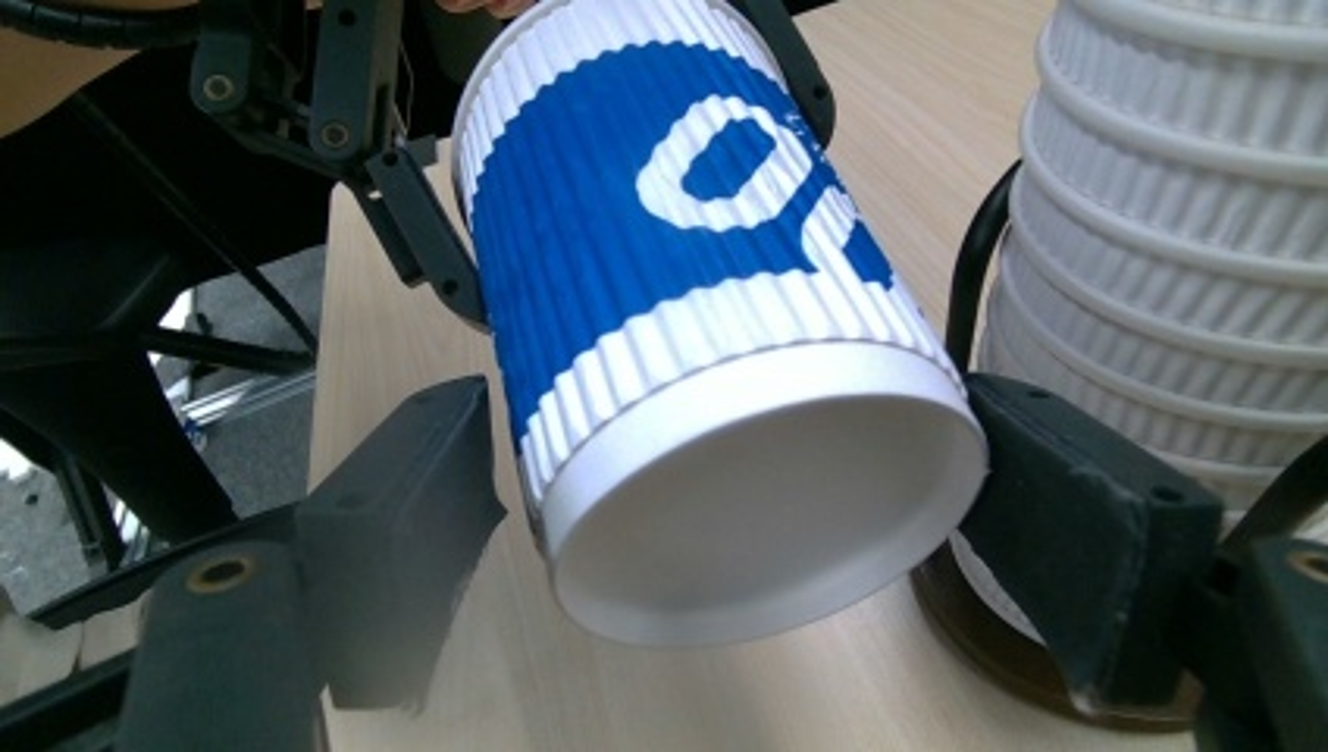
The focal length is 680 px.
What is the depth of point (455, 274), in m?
0.125
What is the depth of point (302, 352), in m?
1.358
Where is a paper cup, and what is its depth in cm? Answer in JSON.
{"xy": [750, 433], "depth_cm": 7.1}
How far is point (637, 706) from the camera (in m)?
0.215
